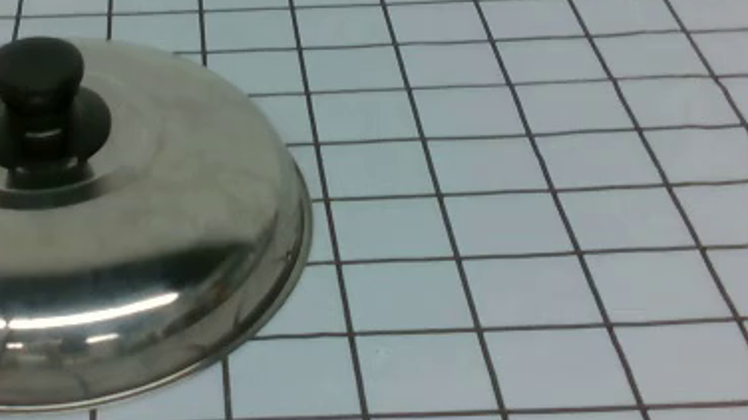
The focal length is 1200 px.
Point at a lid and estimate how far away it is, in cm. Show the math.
Position in the image: (52, 237)
Endpoints: (48, 36), (48, 409)
Apparent span = 409 − 36 = 373 px
Physical span ≈ 14.4 cm
Depth = focal length × physical span / apparent span = 1200 × 14.4 / 373 = 46.3 cm
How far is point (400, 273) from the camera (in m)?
0.488
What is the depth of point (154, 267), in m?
0.432
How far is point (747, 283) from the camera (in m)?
0.486
